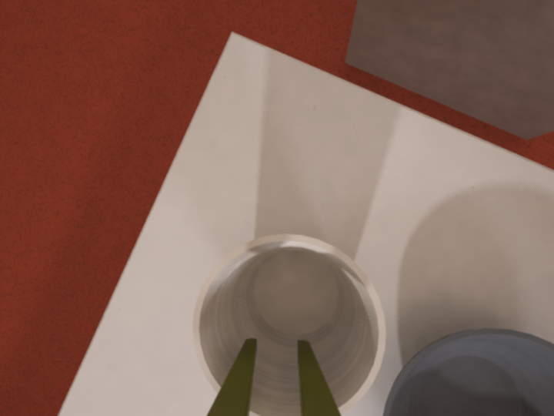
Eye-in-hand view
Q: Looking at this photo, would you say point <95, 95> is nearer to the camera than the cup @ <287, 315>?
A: No.
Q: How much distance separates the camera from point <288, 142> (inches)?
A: 9.3 in.
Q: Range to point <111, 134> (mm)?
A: 1198 mm.
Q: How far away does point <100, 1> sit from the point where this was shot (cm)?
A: 120.3 cm.
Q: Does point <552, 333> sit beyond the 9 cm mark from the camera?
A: Yes.
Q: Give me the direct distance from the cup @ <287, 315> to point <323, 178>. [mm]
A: 90 mm.
